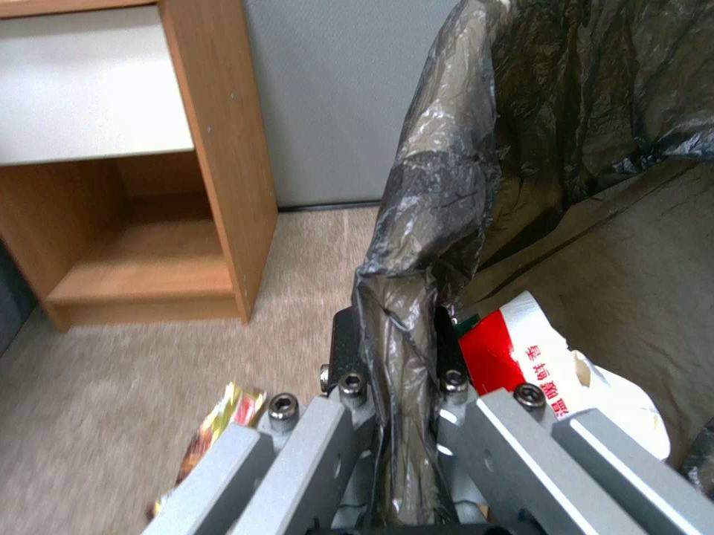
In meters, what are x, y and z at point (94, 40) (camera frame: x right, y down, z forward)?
(-0.298, -0.196, 0.411)

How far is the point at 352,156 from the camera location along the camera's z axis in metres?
0.740

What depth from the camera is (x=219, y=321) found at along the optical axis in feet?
2.051

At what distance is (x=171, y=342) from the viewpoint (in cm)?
60.0

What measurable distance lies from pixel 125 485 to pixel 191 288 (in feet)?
0.763

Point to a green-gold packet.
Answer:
[220, 419]

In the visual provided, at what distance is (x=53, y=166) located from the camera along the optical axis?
0.621 meters

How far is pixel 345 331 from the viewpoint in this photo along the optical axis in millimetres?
123

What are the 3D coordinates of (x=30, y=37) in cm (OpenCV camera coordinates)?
(-37.3, -19.9, 41.5)

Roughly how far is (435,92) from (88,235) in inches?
30.75

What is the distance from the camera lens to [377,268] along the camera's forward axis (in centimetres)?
11.3

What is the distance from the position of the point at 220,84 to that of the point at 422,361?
0.519 meters

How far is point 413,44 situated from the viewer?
2.058 feet

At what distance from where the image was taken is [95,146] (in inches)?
18.81

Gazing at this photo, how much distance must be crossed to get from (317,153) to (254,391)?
0.385m

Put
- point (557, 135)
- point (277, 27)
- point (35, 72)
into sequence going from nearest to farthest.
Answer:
1. point (557, 135)
2. point (35, 72)
3. point (277, 27)

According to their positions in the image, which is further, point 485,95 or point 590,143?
point 590,143

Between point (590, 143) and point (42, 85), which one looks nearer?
point (590, 143)

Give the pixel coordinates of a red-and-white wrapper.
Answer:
(520, 349)
